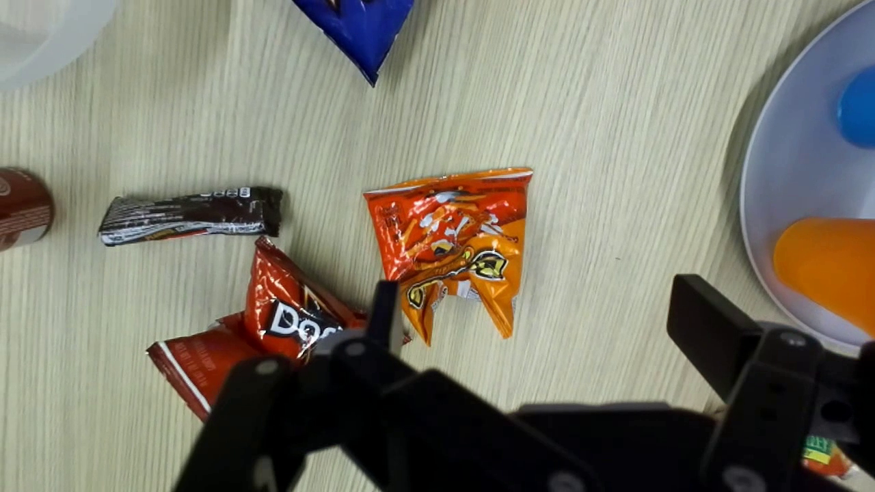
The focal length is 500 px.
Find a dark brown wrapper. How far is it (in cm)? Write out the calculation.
Pixel: (191, 215)
Opposite edges: (102, 221), (280, 210)
Apparent size = √((280 − 102)² + (221 − 210)²) = 178 px
Actual size ≈ 11.9 cm
Depth = focal length × actual size / apparent size = 500 × 11.9 / 178 = 33.4 cm
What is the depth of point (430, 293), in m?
0.346
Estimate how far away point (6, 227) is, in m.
0.329
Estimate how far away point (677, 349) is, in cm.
40.0
